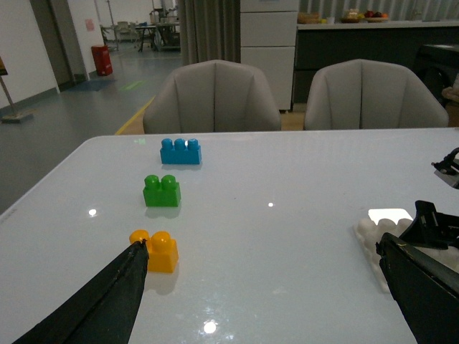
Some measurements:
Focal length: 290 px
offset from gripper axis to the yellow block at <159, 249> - left 105mm / down 215mm
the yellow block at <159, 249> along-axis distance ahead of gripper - 214mm
